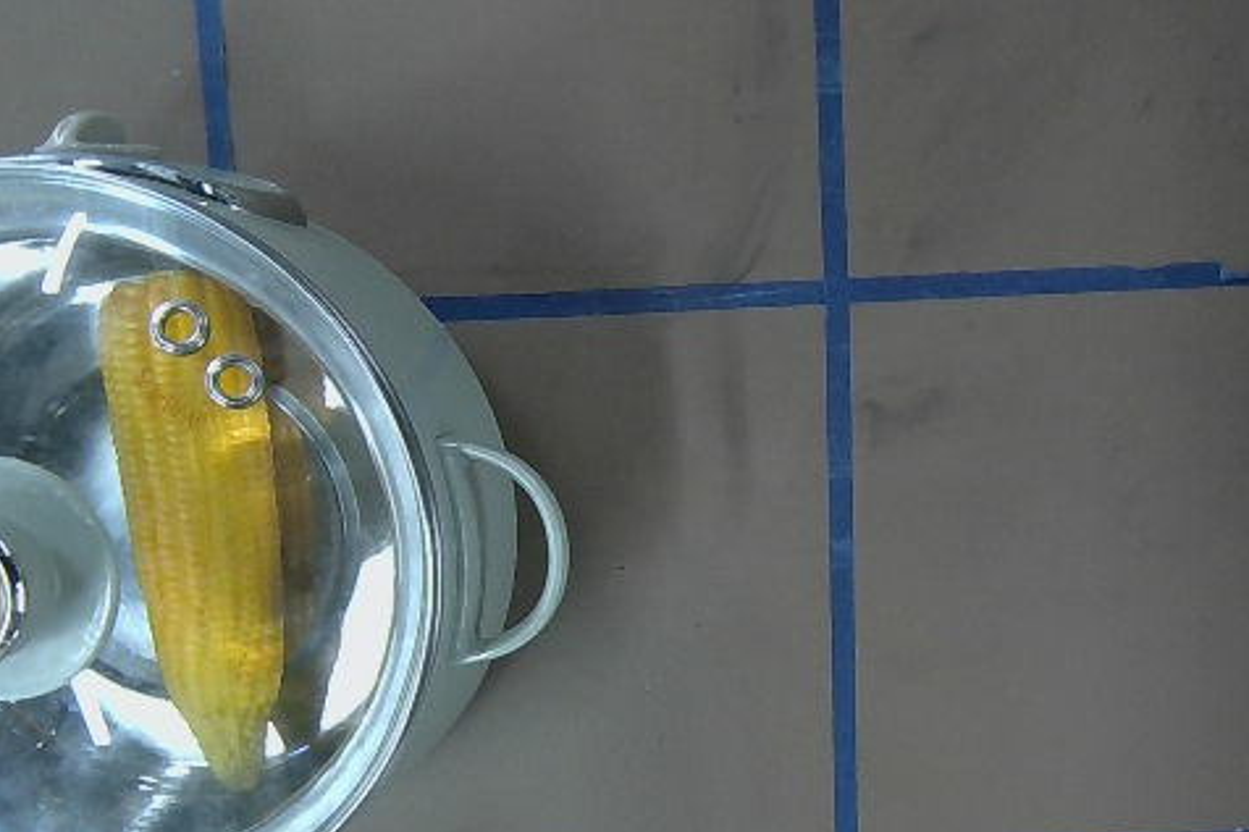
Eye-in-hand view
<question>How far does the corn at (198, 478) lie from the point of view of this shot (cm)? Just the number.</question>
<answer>40.8</answer>
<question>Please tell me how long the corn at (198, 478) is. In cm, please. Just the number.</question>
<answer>17.7</answer>
